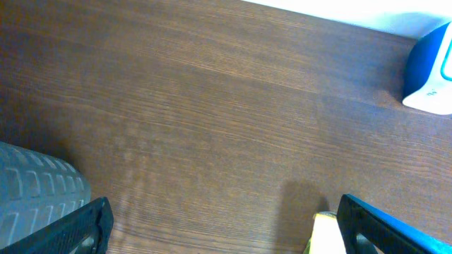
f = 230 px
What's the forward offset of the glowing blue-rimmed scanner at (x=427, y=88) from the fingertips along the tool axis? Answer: Approximately 0.268m.
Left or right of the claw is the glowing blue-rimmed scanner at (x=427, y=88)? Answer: Right.
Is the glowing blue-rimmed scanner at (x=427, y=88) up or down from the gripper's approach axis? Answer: Down.
